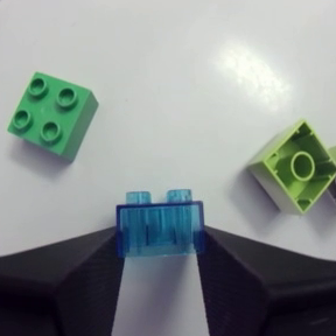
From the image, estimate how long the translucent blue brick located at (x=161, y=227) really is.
3.2cm
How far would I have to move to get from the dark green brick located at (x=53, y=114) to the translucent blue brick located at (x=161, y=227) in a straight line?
6.7cm
